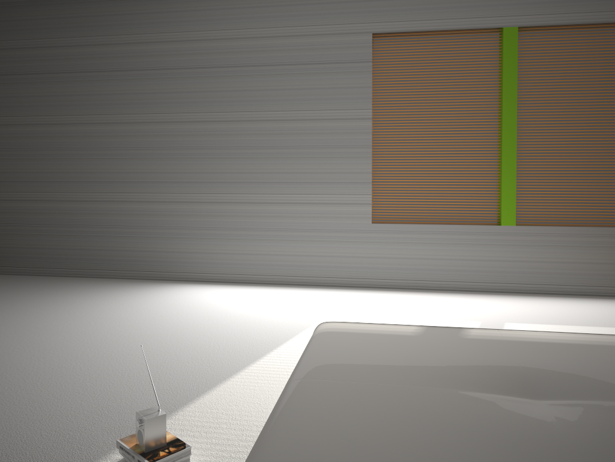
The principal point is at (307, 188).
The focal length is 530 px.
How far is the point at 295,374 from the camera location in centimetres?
180

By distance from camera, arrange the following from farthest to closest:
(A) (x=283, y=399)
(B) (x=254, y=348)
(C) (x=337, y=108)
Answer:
(C) (x=337, y=108) > (B) (x=254, y=348) > (A) (x=283, y=399)

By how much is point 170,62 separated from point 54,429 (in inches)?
163

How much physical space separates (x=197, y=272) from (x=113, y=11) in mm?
3013

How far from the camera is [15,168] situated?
241 inches

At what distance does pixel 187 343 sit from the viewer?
12.2 ft

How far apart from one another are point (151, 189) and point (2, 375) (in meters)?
2.93

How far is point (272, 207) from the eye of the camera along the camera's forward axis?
5.61 metres

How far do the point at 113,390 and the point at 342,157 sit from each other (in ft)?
10.7

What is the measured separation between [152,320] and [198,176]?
6.23ft

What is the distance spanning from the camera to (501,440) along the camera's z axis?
52.5 inches

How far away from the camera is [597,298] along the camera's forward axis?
5.00 metres

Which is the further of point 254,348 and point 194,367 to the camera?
point 254,348

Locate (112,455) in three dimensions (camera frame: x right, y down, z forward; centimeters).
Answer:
(-82, 112, 223)

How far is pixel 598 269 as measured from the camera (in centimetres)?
509

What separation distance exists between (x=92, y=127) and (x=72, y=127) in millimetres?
244

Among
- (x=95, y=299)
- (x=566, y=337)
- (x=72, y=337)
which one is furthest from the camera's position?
(x=95, y=299)

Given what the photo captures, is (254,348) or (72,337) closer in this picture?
(254,348)

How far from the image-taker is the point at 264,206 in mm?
5626

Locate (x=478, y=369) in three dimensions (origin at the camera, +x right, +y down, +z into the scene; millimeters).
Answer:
(585, 617, 1810)

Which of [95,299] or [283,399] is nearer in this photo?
[283,399]

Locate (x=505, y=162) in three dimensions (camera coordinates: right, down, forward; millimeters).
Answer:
(1945, -252, 5202)

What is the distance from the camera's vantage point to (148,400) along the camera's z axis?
2778mm
